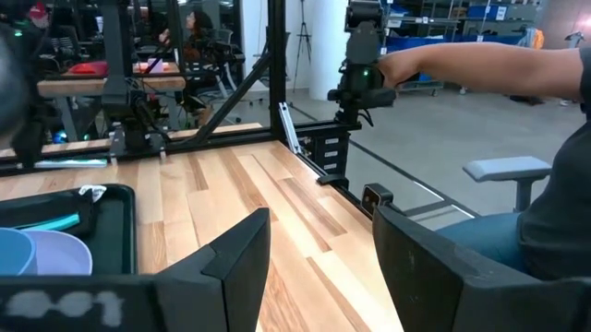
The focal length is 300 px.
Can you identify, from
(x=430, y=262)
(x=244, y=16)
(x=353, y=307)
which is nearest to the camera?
(x=430, y=262)

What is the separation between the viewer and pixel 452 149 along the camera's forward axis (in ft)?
10.71

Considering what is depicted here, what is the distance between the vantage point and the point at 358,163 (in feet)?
9.51

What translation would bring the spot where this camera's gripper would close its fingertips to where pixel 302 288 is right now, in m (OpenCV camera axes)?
(-0.004, 0.130, 0.261)

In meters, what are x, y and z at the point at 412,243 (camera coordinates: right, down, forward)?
(0.030, 0.019, 0.077)

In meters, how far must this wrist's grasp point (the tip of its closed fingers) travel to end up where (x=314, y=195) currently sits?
0.47

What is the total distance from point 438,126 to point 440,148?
0.86m

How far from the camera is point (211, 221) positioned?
492 millimetres

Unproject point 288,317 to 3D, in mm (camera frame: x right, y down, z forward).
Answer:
(-10, 166, 332)

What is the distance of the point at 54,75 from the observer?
1.78m

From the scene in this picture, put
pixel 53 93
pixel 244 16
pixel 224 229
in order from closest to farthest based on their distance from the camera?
pixel 224 229
pixel 53 93
pixel 244 16

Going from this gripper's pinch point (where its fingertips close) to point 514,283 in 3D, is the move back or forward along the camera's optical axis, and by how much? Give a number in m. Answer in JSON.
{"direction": "back", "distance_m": 0.054}

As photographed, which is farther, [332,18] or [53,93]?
[332,18]

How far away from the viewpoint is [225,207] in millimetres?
531

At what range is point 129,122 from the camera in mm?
689

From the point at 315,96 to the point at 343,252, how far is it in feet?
15.31

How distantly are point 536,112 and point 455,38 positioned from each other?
1910mm

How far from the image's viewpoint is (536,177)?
2.996 ft

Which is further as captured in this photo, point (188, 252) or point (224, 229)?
point (224, 229)

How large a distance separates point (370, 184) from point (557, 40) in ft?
20.61

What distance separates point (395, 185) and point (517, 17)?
15.801ft

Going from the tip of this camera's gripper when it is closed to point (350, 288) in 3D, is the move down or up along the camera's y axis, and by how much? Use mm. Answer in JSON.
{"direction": "down", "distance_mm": 130}

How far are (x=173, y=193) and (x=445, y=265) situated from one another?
577mm

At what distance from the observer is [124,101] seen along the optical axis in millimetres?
627

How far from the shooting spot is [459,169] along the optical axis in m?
2.82

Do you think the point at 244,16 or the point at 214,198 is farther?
the point at 244,16

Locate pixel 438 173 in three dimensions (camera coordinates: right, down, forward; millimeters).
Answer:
(1286, 47, 2723)
